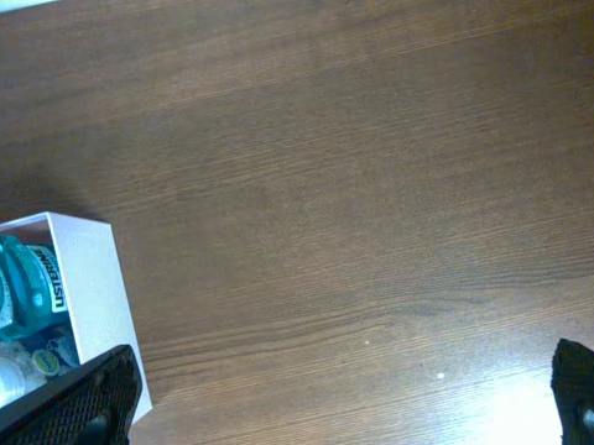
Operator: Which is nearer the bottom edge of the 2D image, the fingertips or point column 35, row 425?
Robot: point column 35, row 425
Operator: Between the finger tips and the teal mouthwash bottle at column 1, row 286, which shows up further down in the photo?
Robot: the finger tips
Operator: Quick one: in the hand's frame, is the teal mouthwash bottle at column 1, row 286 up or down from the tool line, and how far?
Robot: 8.5 cm down
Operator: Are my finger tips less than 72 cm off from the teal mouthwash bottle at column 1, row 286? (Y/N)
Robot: Y
